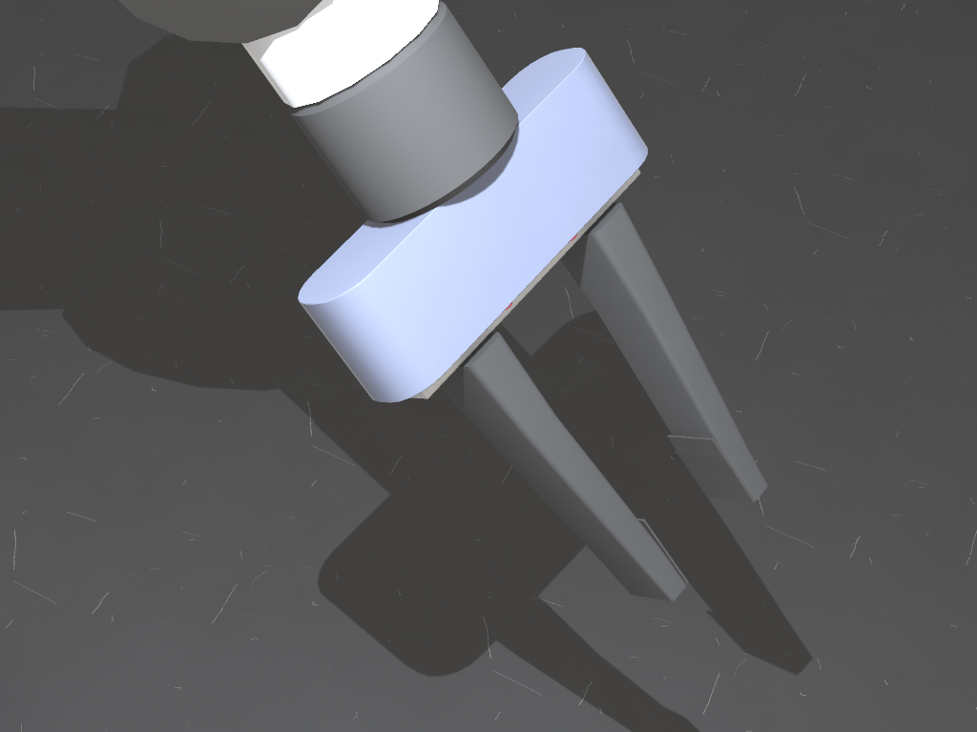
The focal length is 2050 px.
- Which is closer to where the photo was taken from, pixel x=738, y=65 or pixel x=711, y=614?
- Pixel x=711, y=614
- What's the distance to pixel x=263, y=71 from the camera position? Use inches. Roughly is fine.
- About 25 inches
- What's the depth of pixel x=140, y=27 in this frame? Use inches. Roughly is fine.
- About 47 inches
